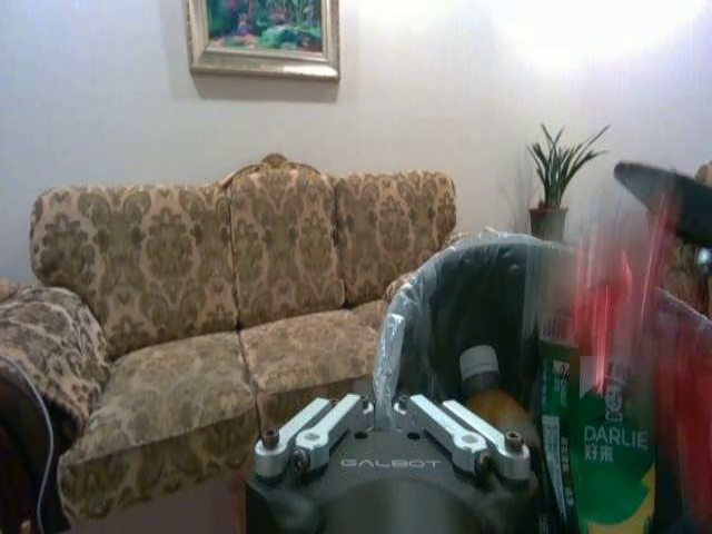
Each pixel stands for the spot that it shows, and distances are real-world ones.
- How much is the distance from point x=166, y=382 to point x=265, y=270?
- about 60.9 centimetres
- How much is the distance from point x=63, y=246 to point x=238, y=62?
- about 103.6 centimetres
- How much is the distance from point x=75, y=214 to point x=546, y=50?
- about 310.8 centimetres
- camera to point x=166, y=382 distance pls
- about 123.1 centimetres
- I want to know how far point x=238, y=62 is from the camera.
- about 189.9 centimetres
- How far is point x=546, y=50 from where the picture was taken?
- about 277.4 centimetres
